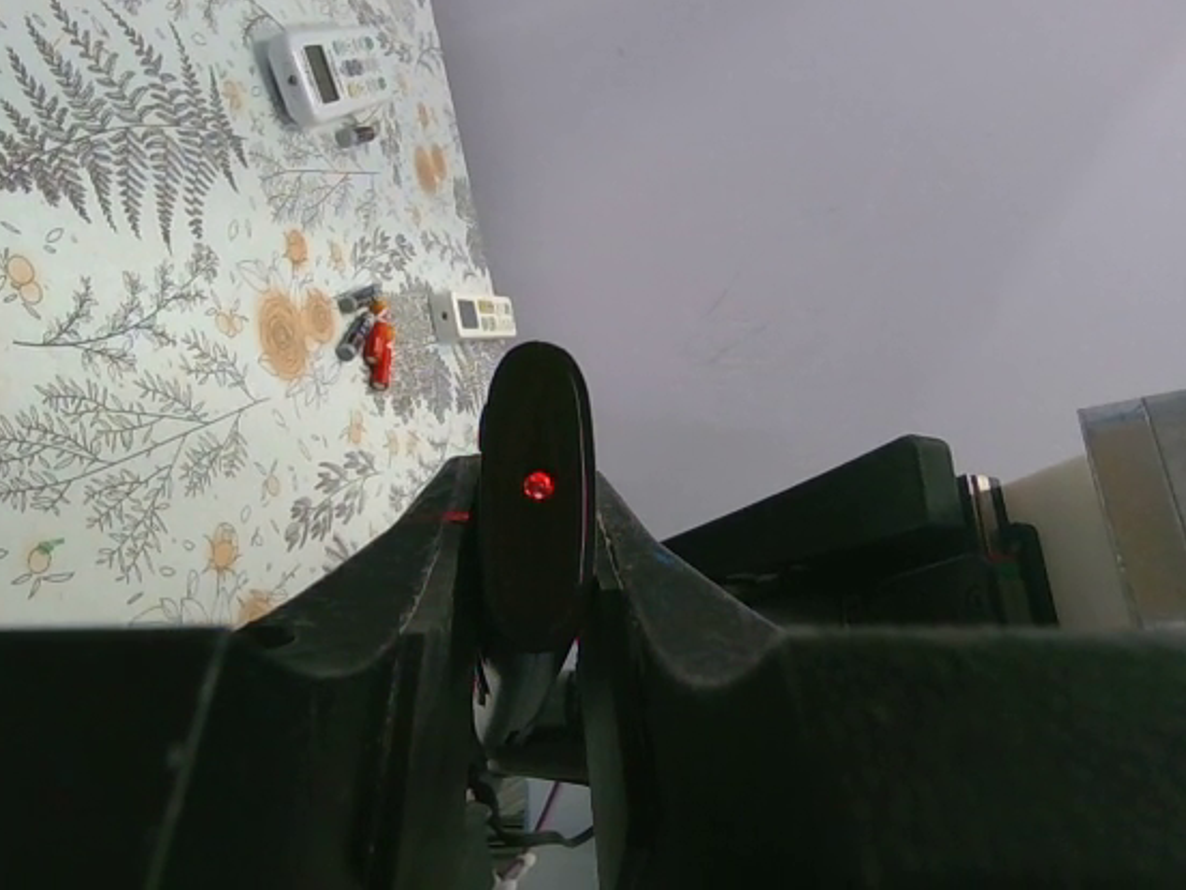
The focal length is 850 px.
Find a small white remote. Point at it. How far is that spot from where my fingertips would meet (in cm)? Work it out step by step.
Where the fingertips would meet: at (529, 484), depth ~ 14.9 cm
Small white remote: at (331, 74), depth ~ 47.6 cm
Forward = object depth - fingertip depth = 47.6 - 14.9 = 32.7 cm
Right of the fingertips ~ -11.5 cm
Down from the fingertips ~ -19.2 cm
Straight-line distance = sqrt(forward**2 + right**2 + down**2) = sqrt(32.7**2 + (-11.5)**2 + (-19.2)**2) = 39.6 cm
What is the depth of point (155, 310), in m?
0.331
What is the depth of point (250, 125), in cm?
42.3
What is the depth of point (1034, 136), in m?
0.695
